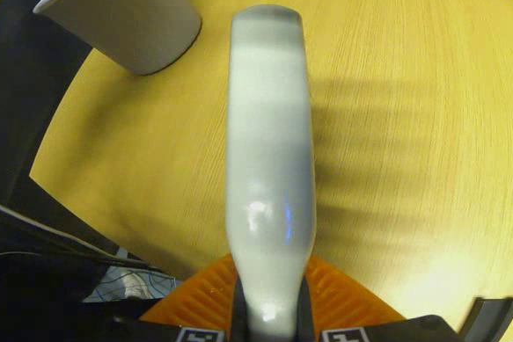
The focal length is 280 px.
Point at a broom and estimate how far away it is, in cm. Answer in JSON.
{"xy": [269, 157], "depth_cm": 10.7}
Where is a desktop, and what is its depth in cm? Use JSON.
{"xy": [444, 113], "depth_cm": 26.3}
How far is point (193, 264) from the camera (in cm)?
31.5
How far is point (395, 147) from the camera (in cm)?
27.4
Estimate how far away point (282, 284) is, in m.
0.097
